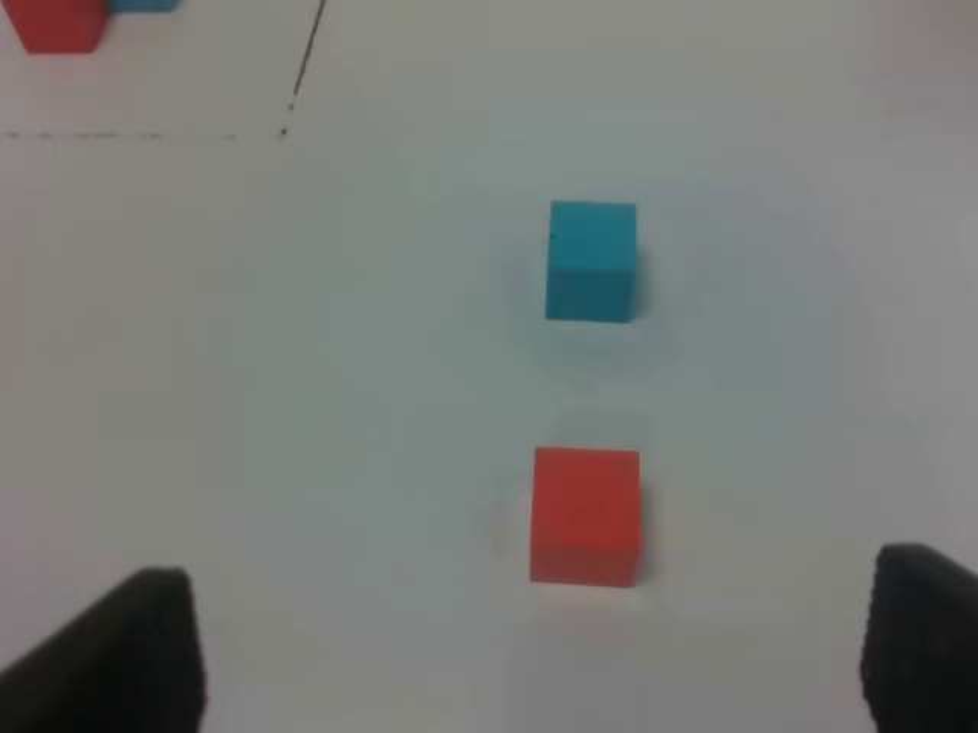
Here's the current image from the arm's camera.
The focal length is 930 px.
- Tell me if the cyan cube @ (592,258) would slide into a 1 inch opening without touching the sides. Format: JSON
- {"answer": false}
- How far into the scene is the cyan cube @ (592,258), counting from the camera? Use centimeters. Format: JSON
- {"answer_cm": 41.5}
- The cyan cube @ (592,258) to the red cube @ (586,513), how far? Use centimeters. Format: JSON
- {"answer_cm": 12.5}
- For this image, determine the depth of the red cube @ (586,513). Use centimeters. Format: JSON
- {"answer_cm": 34.5}
